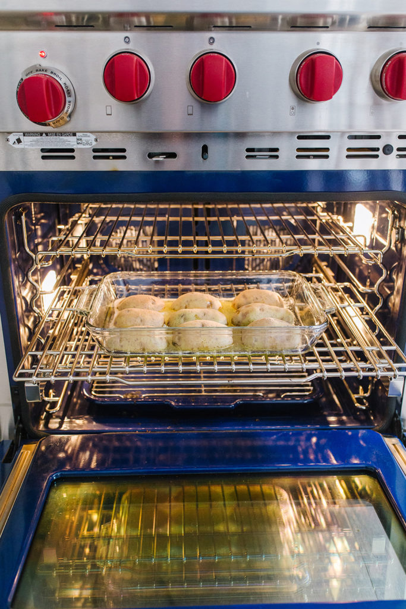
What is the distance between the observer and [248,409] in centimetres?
132

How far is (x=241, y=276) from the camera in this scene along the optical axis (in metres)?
1.41

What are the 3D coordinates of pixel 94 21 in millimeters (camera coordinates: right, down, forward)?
(-170, -443, 833)

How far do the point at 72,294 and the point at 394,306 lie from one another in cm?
80

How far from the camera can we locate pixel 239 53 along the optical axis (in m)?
0.86

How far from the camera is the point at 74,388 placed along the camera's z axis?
1.39m

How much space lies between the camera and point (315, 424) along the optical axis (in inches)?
48.2

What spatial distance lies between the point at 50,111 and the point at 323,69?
44 cm

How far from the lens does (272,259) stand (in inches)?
65.3

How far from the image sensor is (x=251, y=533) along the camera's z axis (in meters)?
0.98

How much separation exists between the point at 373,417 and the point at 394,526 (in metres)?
0.30

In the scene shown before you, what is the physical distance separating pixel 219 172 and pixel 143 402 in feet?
2.05

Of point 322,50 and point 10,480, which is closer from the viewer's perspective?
point 322,50

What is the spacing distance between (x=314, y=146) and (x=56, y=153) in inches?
17.9

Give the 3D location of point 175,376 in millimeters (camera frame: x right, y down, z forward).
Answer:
(-75, 192, 1427)

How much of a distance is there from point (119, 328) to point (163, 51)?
519 millimetres

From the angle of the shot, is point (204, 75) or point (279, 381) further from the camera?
point (279, 381)

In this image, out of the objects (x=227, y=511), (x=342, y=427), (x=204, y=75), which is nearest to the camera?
(x=204, y=75)

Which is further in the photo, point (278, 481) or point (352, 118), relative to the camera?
point (278, 481)

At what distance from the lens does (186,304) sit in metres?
1.26

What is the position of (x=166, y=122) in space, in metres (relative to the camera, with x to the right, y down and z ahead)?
(-0.06, -0.31, 0.90)

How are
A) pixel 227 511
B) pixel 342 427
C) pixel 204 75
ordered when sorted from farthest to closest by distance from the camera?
1. pixel 342 427
2. pixel 227 511
3. pixel 204 75

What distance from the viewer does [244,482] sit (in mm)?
1073
